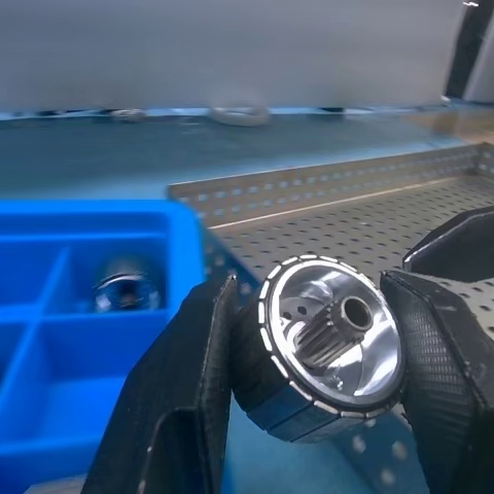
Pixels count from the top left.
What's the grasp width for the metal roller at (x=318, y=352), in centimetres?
From the image, the width of the metal roller at (x=318, y=352) is estimated at 3.6cm.
